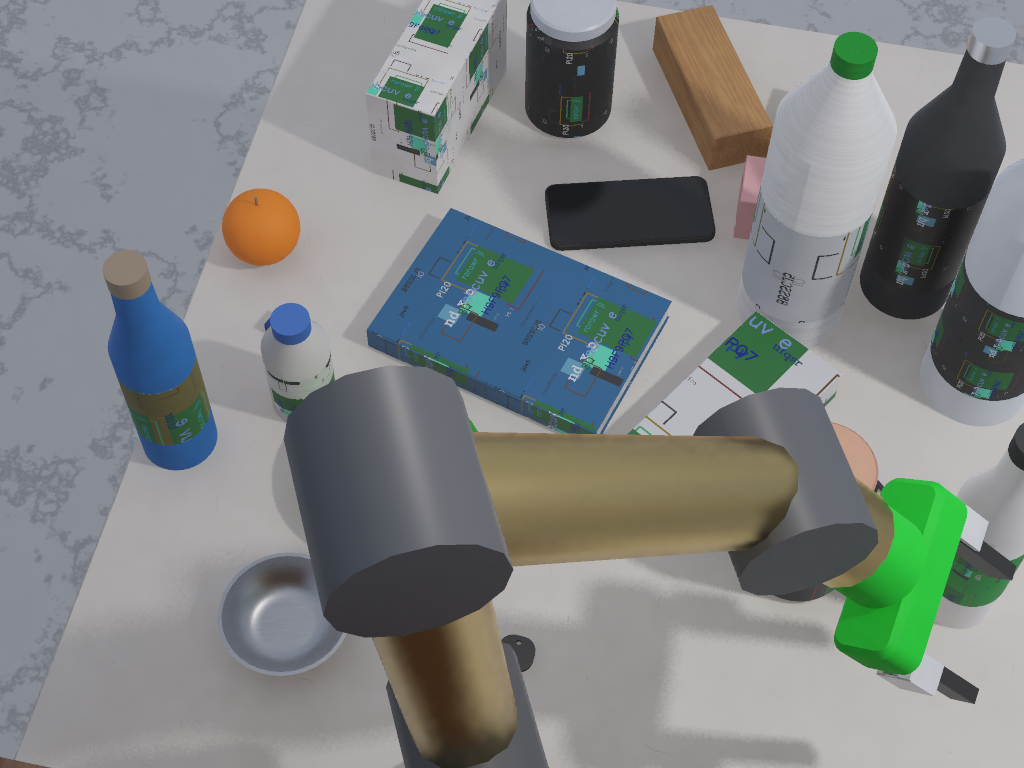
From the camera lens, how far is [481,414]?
133.4 centimetres

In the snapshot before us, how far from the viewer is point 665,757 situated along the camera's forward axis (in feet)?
3.879

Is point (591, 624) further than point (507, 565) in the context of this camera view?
Yes

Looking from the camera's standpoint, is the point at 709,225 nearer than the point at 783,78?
Yes

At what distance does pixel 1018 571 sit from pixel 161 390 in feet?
2.173

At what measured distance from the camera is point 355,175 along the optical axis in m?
1.464

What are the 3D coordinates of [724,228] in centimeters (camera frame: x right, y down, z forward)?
(18.5, -13.6, 143.6)

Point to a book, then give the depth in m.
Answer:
(520, 325), 1.351 m

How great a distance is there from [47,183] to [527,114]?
4.188ft

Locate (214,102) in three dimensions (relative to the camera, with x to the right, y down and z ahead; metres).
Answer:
(-0.475, -0.449, 2.628)

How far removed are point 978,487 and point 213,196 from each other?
1.649 metres

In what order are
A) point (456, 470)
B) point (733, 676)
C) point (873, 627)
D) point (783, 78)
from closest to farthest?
point (456, 470) < point (873, 627) < point (733, 676) < point (783, 78)

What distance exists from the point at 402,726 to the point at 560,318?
0.467 meters

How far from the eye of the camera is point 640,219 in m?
1.430

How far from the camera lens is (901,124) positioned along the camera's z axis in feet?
4.923

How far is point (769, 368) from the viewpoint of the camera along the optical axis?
1315 millimetres

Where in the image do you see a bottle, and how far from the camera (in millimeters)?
(818, 194), 1197 millimeters

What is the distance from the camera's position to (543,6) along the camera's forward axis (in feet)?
4.545

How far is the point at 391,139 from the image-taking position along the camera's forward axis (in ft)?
4.642
